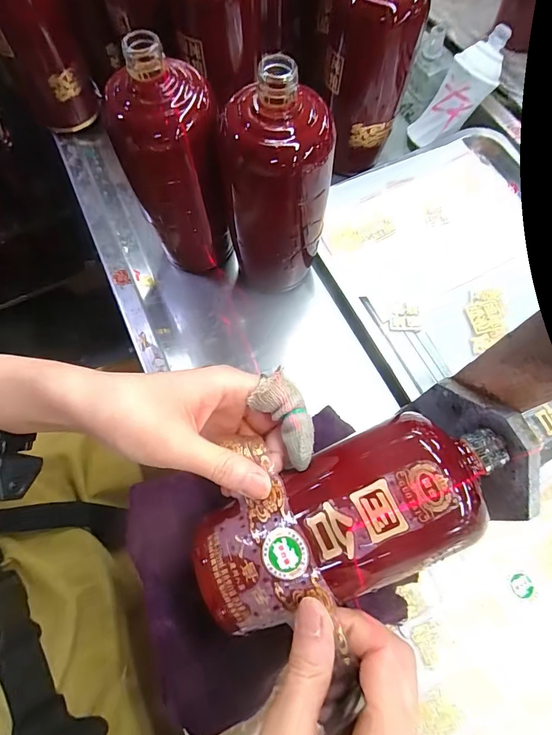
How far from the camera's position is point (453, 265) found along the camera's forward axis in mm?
404

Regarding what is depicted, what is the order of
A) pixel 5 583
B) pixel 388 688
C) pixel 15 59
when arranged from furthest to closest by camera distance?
pixel 15 59 > pixel 5 583 > pixel 388 688

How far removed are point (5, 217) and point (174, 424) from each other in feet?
3.205

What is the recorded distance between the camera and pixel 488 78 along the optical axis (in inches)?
16.28

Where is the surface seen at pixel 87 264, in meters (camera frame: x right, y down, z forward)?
(-0.562, -0.306, 1.136)

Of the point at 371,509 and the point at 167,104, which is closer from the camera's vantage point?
the point at 371,509

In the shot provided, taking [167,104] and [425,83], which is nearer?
[167,104]

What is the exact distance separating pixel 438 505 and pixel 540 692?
0.203 metres

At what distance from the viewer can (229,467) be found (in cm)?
22.0

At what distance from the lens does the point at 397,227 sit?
416 mm

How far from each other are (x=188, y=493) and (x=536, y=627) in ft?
0.907

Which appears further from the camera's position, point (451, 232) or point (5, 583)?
point (451, 232)

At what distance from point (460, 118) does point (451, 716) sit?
56.5 centimetres

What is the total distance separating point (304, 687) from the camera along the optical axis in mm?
177

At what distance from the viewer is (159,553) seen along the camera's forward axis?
26.6 centimetres

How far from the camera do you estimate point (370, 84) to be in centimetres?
38.8

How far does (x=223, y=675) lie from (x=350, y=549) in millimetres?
133

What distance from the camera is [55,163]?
0.853 meters

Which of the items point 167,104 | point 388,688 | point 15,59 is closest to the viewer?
point 388,688

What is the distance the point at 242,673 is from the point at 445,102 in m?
0.570

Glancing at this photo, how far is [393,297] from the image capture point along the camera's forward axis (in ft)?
1.271

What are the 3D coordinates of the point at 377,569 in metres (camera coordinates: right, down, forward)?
(0.057, 0.114, 0.214)

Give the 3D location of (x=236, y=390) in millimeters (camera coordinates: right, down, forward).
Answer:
(-24, 14, 230)
